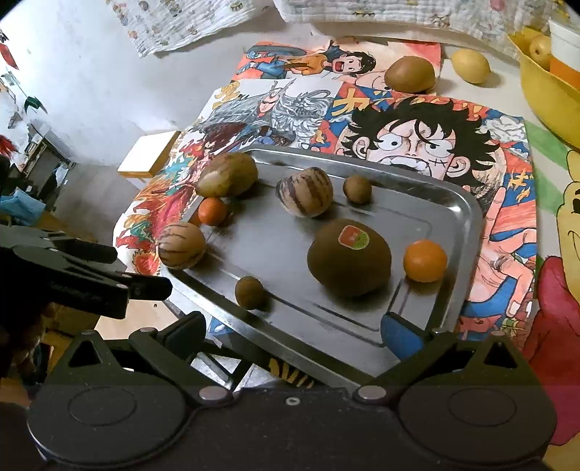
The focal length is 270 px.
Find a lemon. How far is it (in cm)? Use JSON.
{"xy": [470, 66], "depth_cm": 25.7}
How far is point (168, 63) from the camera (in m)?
0.622
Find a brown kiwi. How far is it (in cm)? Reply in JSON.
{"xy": [410, 74], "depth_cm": 27.6}
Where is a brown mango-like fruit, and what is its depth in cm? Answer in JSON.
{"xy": [228, 174], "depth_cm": 28.0}
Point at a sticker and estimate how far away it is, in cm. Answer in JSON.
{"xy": [354, 238], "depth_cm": 18.8}
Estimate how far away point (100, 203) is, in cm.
185.3
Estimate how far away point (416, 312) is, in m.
0.193
